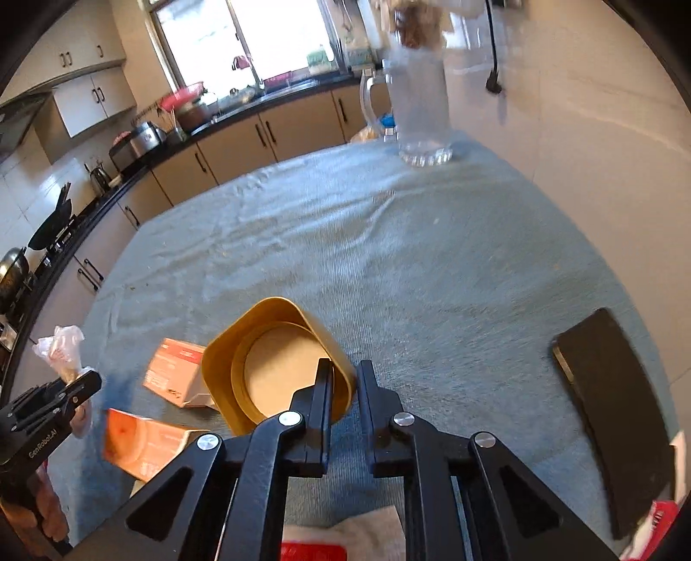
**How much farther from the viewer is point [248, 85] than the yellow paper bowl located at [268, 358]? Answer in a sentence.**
Relative to the yellow paper bowl located at [268, 358], point [248, 85] is further back by 112.2 centimeters.

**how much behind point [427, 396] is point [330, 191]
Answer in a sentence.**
Point [330, 191] sits deeper in the scene than point [427, 396], by 17.3 centimeters.

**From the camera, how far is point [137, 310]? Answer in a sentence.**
Seen from the camera, point [137, 310] lies at a depth of 26.3 centimeters.

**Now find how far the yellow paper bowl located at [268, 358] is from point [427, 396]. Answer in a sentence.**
The Euclidean distance from point [427, 396] to the yellow paper bowl located at [268, 358] measures 9.1 centimeters.

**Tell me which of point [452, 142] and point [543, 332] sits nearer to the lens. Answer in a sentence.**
Between point [452, 142] and point [543, 332], the lens is nearest to point [543, 332].

